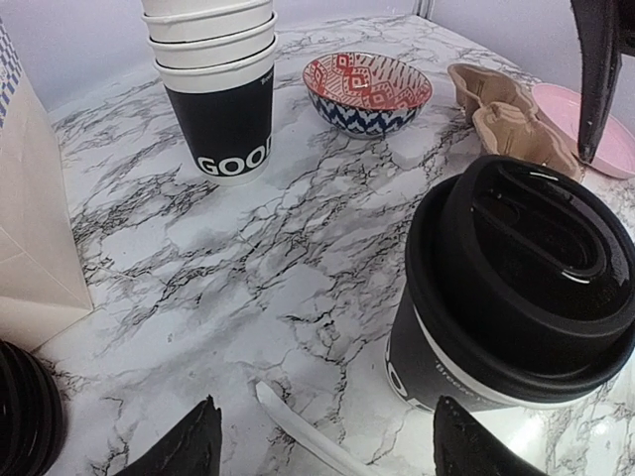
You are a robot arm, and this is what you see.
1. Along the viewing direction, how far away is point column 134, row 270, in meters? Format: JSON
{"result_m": 0.214}
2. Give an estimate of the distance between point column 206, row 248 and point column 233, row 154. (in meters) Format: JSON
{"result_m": 0.071}
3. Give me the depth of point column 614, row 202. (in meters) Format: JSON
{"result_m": 0.285}
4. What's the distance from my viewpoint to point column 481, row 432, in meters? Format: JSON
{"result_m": 0.068}
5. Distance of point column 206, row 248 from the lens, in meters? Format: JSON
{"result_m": 0.228}
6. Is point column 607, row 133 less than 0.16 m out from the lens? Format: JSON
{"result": false}
